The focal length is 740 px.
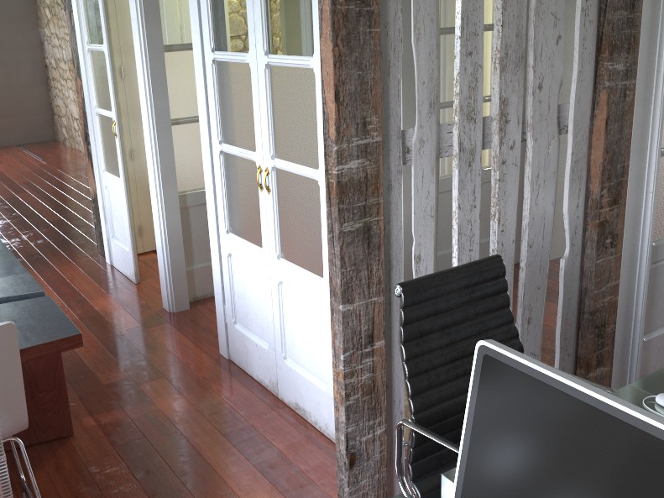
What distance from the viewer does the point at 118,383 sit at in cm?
378

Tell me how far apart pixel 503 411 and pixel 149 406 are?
101 inches

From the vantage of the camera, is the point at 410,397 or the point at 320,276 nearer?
the point at 410,397

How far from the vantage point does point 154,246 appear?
5796mm

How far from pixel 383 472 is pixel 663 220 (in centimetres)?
179

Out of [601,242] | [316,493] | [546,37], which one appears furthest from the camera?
[601,242]

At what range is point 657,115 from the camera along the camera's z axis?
10.2 feet

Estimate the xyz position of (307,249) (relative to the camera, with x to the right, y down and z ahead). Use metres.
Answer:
(-0.10, 0.00, 3.09)

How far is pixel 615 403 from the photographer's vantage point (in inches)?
44.6

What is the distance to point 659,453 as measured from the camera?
108 cm

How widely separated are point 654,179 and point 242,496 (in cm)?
214

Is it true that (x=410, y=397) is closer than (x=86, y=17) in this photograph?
Yes

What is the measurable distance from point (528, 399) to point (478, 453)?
167mm

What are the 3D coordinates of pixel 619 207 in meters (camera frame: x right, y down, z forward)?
(1.20, -0.17, 3.14)

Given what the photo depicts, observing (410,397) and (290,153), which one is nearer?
(410,397)

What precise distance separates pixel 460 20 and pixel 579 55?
0.63 metres

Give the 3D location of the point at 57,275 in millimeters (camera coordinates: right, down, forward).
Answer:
(-2000, 196, 5350)

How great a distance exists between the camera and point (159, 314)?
461 cm

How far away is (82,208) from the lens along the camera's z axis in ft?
23.5

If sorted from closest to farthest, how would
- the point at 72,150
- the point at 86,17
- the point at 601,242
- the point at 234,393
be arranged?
1. the point at 601,242
2. the point at 234,393
3. the point at 86,17
4. the point at 72,150

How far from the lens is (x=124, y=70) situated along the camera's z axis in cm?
532

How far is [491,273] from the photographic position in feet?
7.65

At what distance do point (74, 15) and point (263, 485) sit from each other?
3606 millimetres
